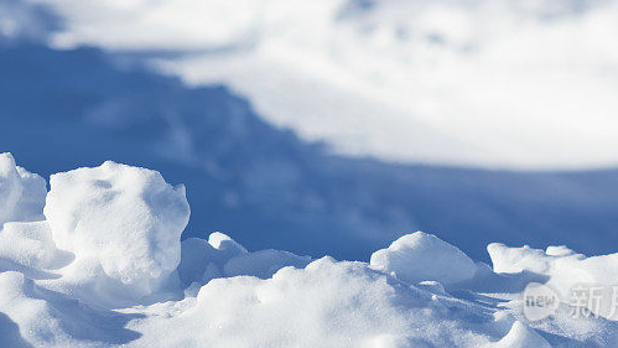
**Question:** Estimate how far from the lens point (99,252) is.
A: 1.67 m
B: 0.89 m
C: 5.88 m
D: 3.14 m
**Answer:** A

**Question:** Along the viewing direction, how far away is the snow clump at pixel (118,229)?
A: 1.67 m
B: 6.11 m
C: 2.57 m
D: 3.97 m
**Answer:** A

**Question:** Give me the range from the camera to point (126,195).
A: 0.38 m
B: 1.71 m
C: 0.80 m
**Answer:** B

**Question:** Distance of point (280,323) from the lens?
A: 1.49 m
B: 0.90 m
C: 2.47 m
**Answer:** A

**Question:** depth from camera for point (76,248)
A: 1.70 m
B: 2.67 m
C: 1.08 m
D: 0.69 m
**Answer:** A

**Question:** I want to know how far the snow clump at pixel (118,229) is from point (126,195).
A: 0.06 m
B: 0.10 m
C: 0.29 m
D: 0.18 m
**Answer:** A

